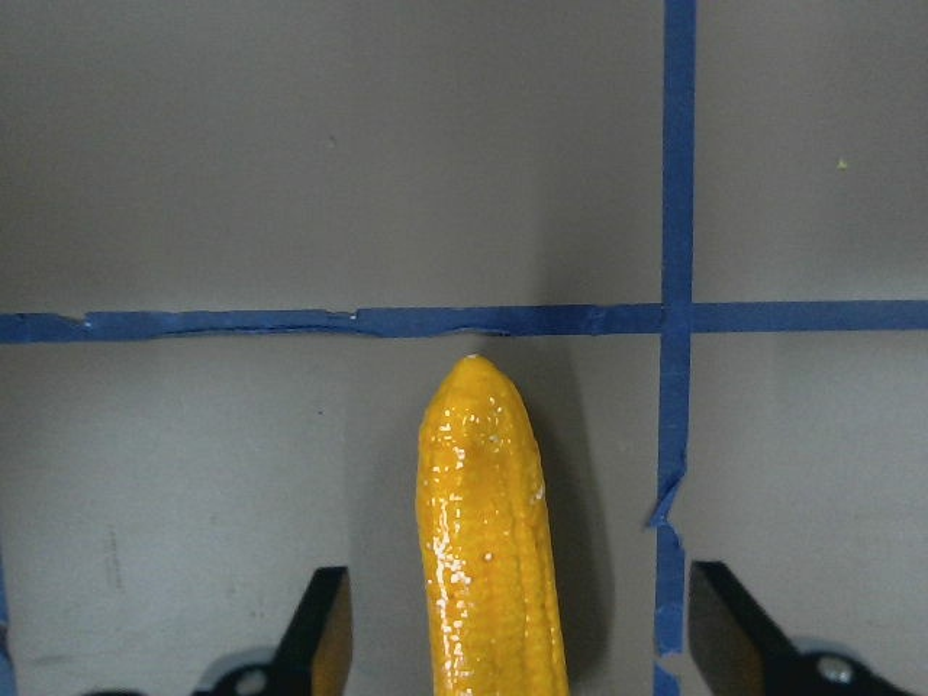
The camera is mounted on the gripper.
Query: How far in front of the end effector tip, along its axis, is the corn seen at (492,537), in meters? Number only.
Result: 0.036
